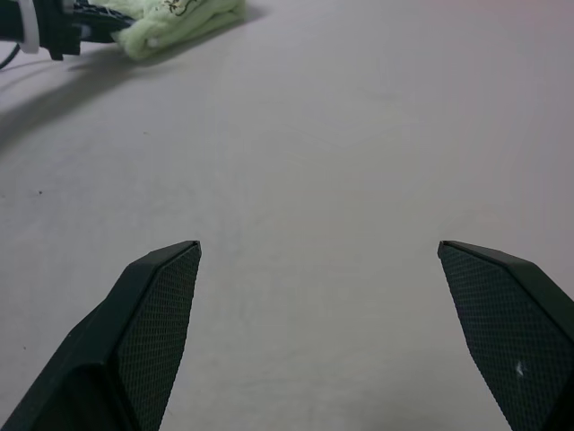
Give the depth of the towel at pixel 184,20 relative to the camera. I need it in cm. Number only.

38

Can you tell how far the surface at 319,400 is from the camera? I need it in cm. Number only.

15

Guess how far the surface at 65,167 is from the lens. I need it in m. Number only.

0.28

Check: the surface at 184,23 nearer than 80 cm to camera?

yes

